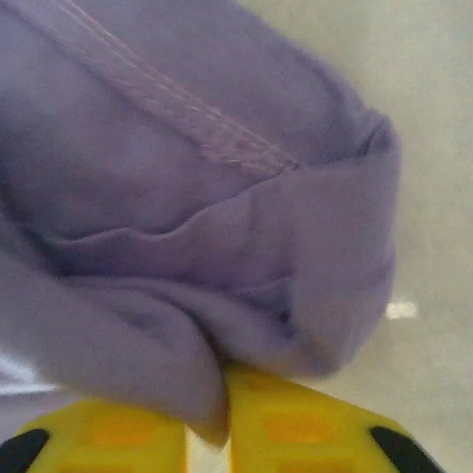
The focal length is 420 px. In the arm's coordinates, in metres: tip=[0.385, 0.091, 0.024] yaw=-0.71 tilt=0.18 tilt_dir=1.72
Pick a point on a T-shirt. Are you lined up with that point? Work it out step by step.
T-shirt: at (185, 185)
Going straight down, the gripper lands at: (207, 385)
Gap right in the picture ~ -0.004 m
Gap up in the picture ~ 0.044 m
Picture right, in the arm's axes = (cos(yaw), sin(yaw)) = (cos(-0.71), sin(-0.71)) = (0.758, -0.652)
Picture up, in the arm's axes = (-sin(yaw), cos(yaw)) = (0.652, 0.758)
Move = gap right * picture right + gap up * picture up = -0.004 * (0.758, -0.652) + 0.044 * (0.652, 0.758) = (0.026, 0.036) m
Target = tip + move = (0.385, 0.091) + (0.026, 0.036) = (0.411, 0.127) m
Length of the move = sqrt(0.026**2 + 0.036**2) = 0.044 m
Lined up (within 0.02 m)? 0.044 >= 0.02, so no
